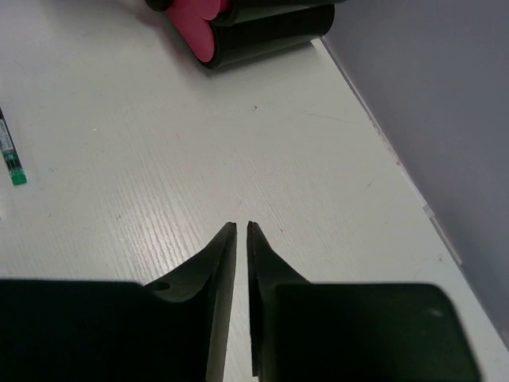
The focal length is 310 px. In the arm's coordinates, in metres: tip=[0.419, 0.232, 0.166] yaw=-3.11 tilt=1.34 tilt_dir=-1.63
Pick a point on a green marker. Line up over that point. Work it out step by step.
Green marker: pixel (8, 149)
Going straight down, the gripper lands at: (185, 280)
Gap right in the image ≈ -0.158 m
Gap up in the image ≈ 0.093 m
Image right, in the arm's axes = (cos(yaw), sin(yaw)) = (cos(-3.11), sin(-3.11)) = (-1.000, -0.032)
Image up, in the arm's axes = (-sin(yaw), cos(yaw)) = (0.032, -1.000)
Move = gap right × image right + gap up × image up = -0.158 × (-1.000, -0.032) + 0.093 × (0.032, -1.000) = (0.161, -0.088) m
Target = tip + move = (0.419, 0.232) + (0.161, -0.088) = (0.580, 0.144) m
Length of the move = √(0.161² + (-0.088)²) = 0.183 m
Lined up before the move (within 0.02 m)? 0.183 ≥ 0.02, so no
